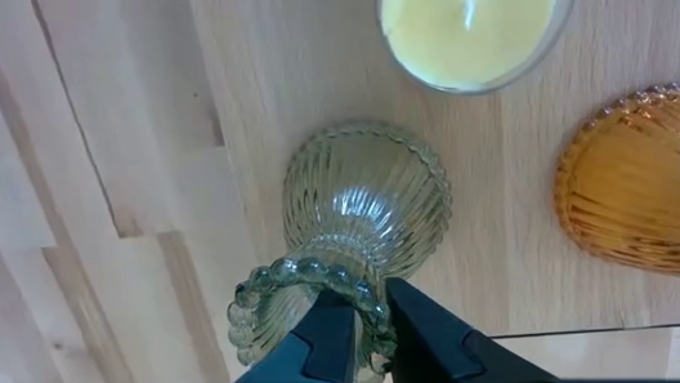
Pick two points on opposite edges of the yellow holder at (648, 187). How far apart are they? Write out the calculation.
True size ≈ 6.4 cm
Edge pixels: (652, 87), (652, 270)
Size in pixels = 270 − 87 = 183 px
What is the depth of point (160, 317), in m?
0.269
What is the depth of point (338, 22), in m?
0.152
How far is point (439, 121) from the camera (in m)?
0.160
